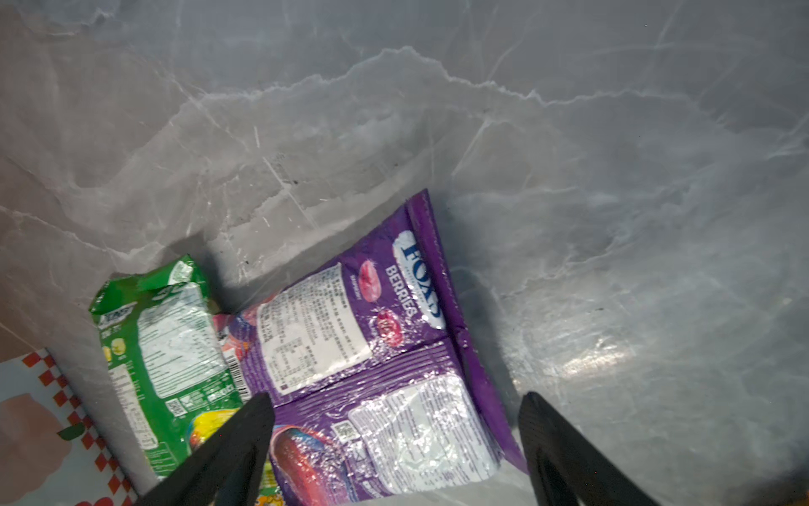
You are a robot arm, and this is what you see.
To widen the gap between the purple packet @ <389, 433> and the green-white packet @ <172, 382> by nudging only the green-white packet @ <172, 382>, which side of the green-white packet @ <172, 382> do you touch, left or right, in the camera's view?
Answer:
right
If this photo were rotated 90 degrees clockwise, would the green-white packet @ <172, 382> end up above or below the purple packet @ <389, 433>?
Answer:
above
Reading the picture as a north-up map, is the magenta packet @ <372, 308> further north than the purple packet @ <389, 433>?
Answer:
yes
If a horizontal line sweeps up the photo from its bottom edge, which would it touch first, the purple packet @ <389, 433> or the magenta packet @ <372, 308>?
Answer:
the purple packet
